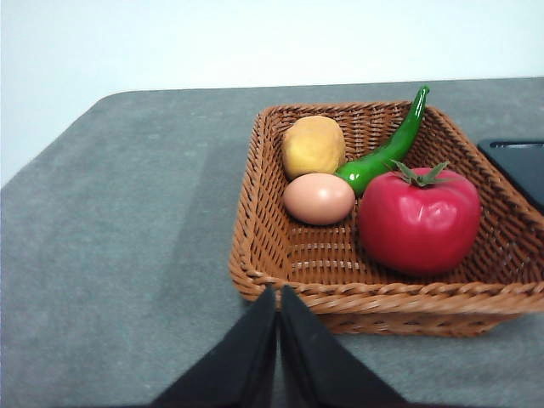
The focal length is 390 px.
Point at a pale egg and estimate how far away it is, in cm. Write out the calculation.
Location: (319, 198)
Edges: (282, 199), (354, 199)
Size in the image = 354 - 282 = 72 px
Real size ≈ 5.9 cm
Distance = focal length × real size / size in the image = 390 × 5.9 / 72 = 32.0 cm
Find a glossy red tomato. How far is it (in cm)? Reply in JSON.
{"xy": [418, 219], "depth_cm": 23.7}
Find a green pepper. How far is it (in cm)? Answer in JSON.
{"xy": [387, 152], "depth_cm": 37.7}
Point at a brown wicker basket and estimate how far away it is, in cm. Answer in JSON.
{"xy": [264, 256], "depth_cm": 25.6}
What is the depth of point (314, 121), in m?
0.38
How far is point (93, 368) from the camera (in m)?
0.23
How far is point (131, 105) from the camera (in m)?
0.64
